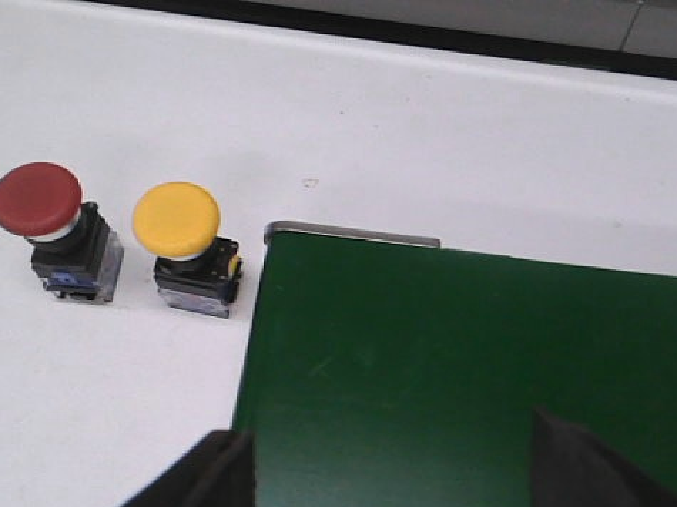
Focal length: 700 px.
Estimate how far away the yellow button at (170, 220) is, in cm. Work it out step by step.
Real size ≈ 3.8 cm
Edges: (133, 220), (218, 220)
Size in the image = 218 − 133 = 85 px
Depth = focal length × real size / size in the image = 700 × 3.8 / 85 = 31.3 cm
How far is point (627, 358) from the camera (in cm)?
30.2
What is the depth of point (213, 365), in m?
0.366
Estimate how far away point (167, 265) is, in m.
0.335
